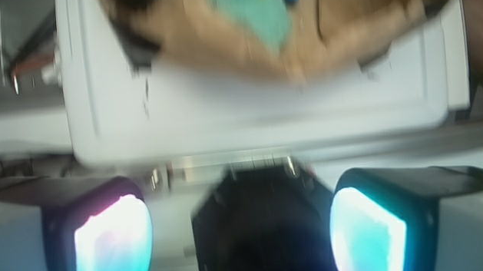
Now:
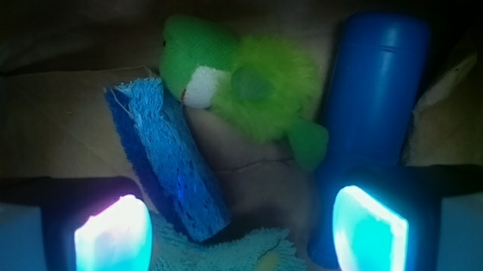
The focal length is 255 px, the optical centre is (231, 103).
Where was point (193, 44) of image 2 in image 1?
out of view
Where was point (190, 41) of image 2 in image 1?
out of view
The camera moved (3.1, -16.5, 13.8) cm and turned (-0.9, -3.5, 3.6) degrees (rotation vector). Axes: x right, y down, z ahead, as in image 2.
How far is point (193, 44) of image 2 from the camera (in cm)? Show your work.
In image 1: out of view, so can't triangulate
Estimated depth ~ 8.7 cm
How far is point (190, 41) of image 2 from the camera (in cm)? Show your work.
In image 1: out of view, so can't triangulate
Estimated depth ~ 8.7 cm
